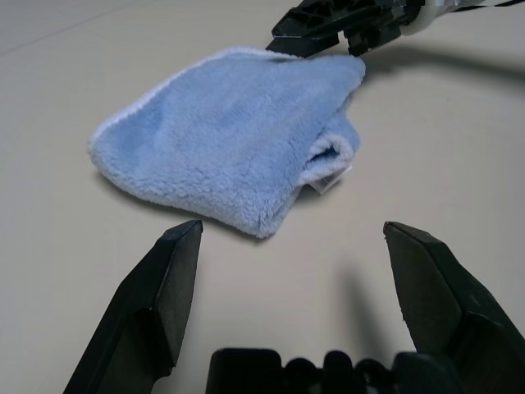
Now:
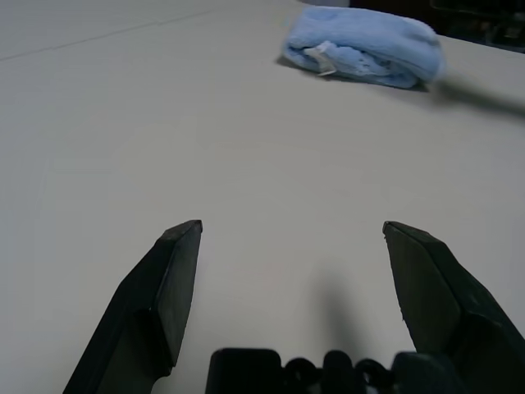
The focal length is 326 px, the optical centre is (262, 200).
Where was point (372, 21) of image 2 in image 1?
out of view
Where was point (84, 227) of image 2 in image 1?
[43, 234]
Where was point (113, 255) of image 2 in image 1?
[78, 253]
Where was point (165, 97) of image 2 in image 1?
[100, 89]
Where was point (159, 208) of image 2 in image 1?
[115, 199]
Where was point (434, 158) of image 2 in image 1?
[376, 93]
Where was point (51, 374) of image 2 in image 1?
[40, 374]
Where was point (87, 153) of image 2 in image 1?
[30, 163]
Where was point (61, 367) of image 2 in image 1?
[48, 365]
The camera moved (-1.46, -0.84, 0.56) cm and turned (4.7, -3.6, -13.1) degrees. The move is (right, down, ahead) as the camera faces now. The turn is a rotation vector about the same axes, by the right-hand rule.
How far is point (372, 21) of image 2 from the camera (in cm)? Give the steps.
In image 1: out of view, so can't triangulate
Estimated depth ≈ 38.4 cm
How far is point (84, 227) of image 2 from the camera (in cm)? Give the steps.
In image 1: (43, 234)
Lens distortion: small
Without the rotation = (43, 234) rotated by (-4.7, 3.6, 13.1) degrees = (65, 212)
Shift in x = 65 − 84 = -19 px
Pixels from centre = 65 − 262 = -197 px
Depth = (focal length × move right − pixels from centre × move ahead) ÷ shift = (326 × (-1.46) − (-197) × 0.56) ÷ (-19) = (-475.96 − (-110.32)) ÷ (-19) = -365.64 ÷ (-19) = 19.2 cm
